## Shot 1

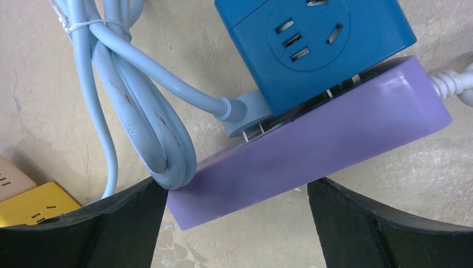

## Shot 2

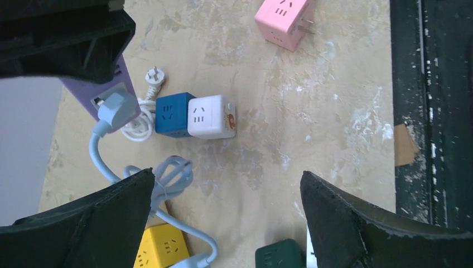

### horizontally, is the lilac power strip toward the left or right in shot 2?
Left.

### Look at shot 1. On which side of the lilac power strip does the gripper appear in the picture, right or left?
Left.

